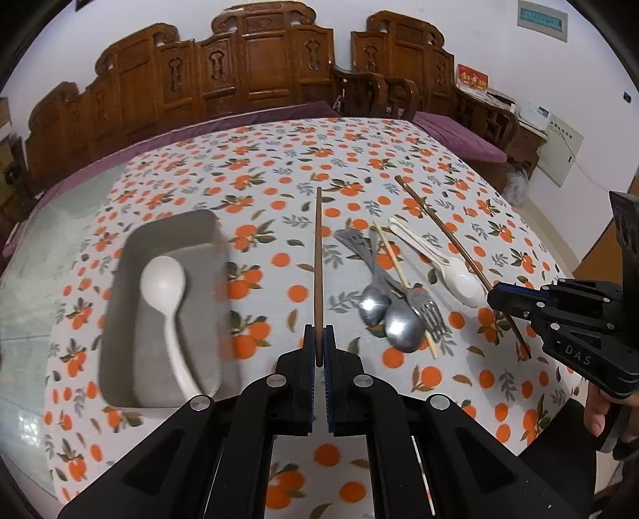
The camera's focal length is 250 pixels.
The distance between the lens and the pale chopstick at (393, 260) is 27.7 centimeters.
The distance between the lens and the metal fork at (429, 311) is 22.5 centimeters.
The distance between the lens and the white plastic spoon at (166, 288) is 22.6 centimeters.
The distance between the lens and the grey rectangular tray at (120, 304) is 19.1 centimeters.
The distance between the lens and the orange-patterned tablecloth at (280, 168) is 40.6 centimeters.
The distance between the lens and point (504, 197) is 125.2 centimeters.
